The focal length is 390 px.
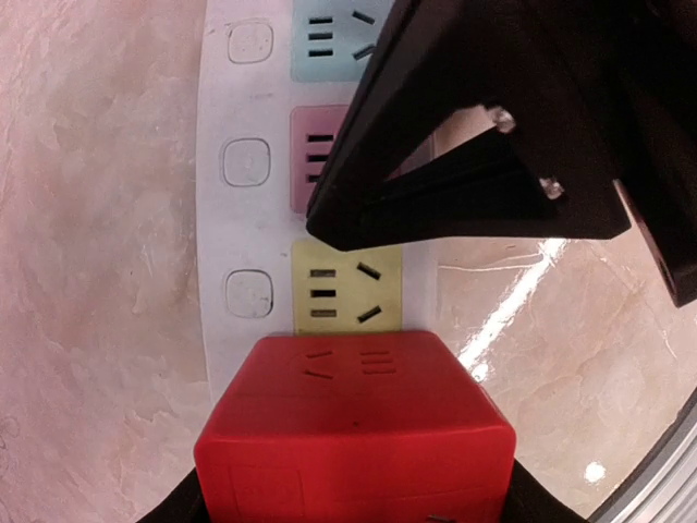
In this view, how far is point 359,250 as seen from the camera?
11.6 centimetres

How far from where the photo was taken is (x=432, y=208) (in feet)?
0.308

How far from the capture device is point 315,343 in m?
0.107

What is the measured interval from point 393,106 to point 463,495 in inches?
2.81

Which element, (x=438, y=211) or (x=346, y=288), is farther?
(x=346, y=288)

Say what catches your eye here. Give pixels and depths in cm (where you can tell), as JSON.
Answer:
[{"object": "socket", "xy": [314, 163]}, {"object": "desk", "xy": [87, 272], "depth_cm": 15.3}, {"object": "red plug", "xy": [354, 425], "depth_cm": 6.3}]

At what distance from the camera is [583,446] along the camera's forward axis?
6.08 inches

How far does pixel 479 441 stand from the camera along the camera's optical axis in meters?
0.060

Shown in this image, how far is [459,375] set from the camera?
0.275 feet

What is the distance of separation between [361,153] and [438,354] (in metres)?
0.055

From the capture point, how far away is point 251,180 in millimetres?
114

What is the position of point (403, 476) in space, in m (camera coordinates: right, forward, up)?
(0.009, 0.060, -0.037)

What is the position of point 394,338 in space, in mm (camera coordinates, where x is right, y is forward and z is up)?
(13, 110, -22)

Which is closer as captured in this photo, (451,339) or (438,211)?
(438,211)

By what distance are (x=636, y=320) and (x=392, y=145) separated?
15.8 cm

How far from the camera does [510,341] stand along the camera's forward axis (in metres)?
0.150

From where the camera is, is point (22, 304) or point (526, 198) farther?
point (22, 304)
